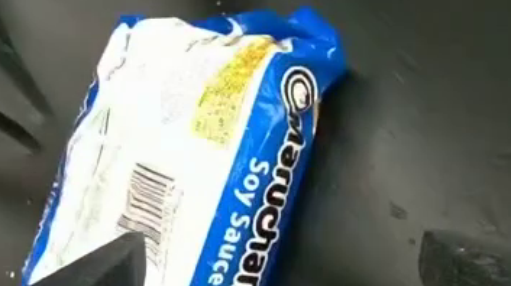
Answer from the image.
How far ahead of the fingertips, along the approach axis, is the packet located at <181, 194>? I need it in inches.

1.0 in.

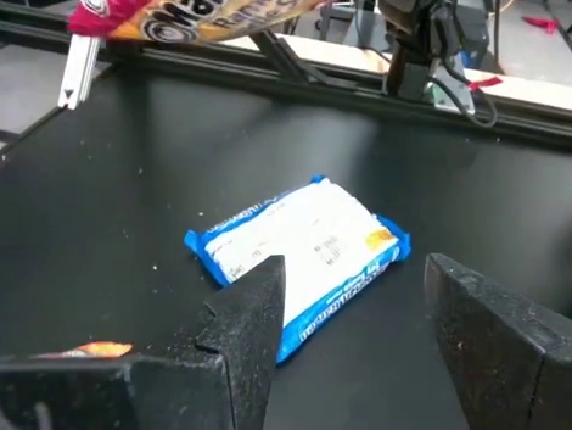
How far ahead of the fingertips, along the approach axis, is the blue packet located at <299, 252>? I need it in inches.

6.6 in.

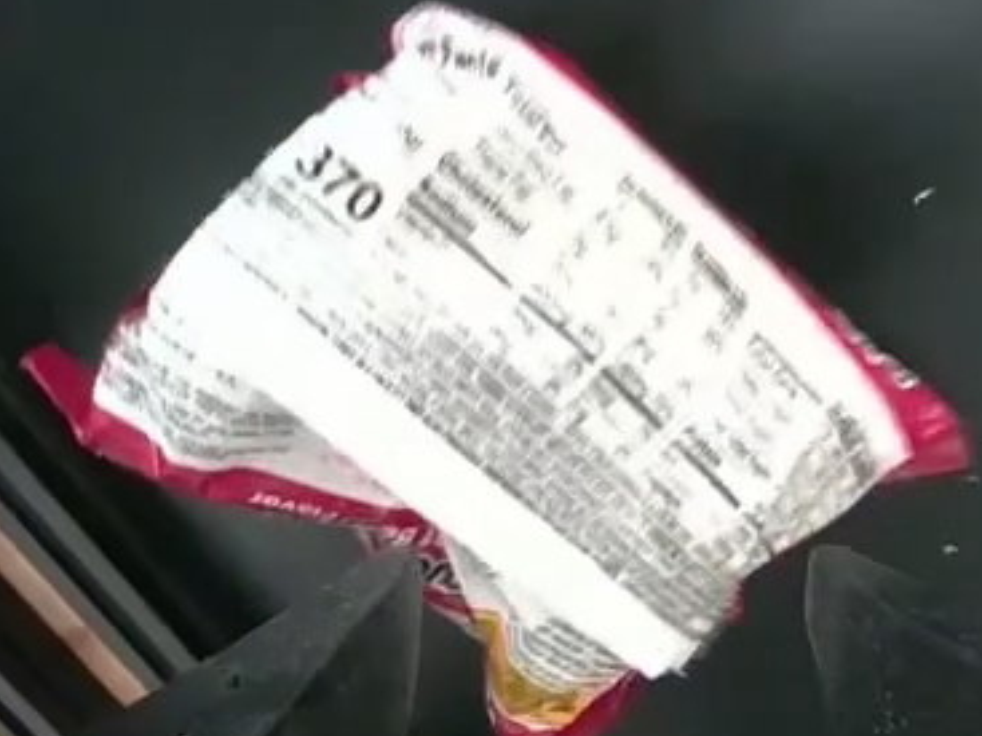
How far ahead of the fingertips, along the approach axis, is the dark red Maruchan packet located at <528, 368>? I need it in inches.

0.3 in.

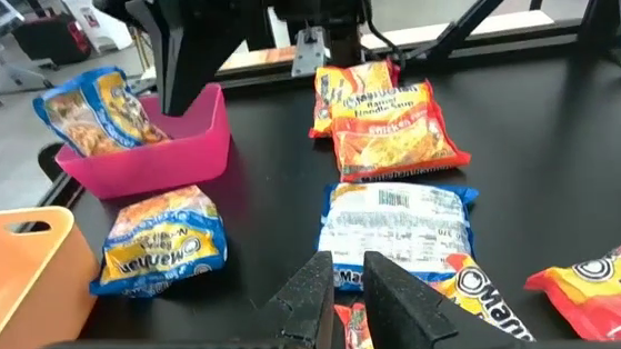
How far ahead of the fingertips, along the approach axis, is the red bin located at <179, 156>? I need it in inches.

11.8 in.

